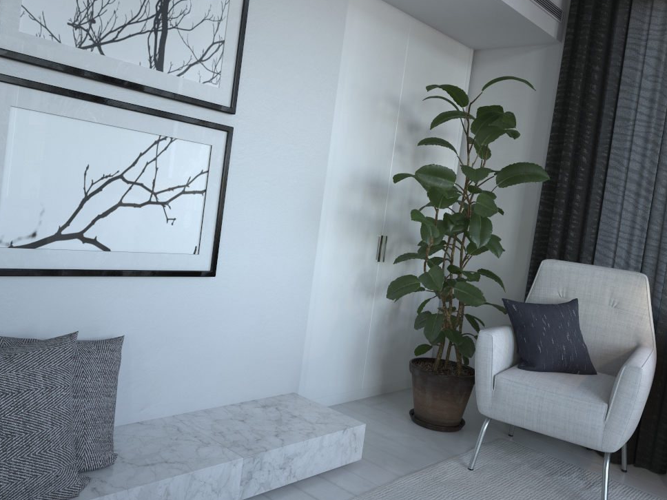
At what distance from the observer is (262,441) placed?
1.99m

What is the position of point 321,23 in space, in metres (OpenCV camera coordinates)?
(-0.05, -0.88, 2.34)

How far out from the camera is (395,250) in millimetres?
3086

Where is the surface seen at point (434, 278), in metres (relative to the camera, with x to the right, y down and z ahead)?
(0.41, 0.11, 2.47)

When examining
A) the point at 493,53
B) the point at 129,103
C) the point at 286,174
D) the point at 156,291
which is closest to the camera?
the point at 129,103

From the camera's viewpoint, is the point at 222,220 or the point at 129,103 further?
the point at 222,220

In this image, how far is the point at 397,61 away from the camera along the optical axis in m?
2.88

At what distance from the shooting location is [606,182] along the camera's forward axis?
2.75 meters

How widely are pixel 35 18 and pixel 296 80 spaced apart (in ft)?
3.17

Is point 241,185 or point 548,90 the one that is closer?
point 241,185

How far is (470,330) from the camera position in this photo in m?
3.32

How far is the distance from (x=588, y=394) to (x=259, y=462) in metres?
1.17

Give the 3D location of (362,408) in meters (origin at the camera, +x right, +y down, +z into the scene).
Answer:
(0.14, 0.75, 2.93)

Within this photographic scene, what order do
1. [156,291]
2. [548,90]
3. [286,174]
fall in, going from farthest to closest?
[548,90], [286,174], [156,291]

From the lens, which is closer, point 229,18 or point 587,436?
point 229,18

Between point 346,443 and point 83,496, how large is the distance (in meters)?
0.97

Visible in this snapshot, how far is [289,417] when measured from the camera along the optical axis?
88.1 inches

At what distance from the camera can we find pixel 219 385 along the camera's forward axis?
2.23m

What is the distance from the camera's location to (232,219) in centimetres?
217

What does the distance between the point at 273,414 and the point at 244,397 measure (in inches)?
6.0

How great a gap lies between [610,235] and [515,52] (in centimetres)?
111

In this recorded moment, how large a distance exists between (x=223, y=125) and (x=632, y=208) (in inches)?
70.6

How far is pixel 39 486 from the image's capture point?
140cm
